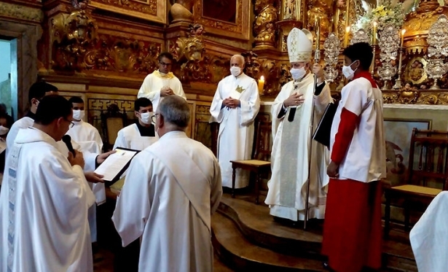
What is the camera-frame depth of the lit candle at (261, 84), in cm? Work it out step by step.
Edge pixels: (261, 75), (261, 94)
Physical size across the view ≈ 32.4 cm
Apparent size = 94 − 75 = 19 px
Focal length ≈ 380 px
Depth = focal length × physical size / apparent size = 380 × 32.4 / 19 = 648.0 cm
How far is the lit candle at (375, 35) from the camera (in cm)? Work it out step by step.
Edge pixels: (374, 21), (374, 45)
Physical size across the view ≈ 34.5 cm
Apparent size = 45 − 21 = 24 px
Depth = focal length × physical size / apparent size = 380 × 34.5 / 24 = 546.2 cm
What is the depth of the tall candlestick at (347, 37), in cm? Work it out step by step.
Edge pixels: (348, 26), (345, 47)
Physical size across the view ≈ 37.2 cm
Apparent size = √((348 − 345)² + (47 − 26)²) = 21 px
Depth = focal length × physical size / apparent size = 380 × 37.2 / 21 = 673.1 cm
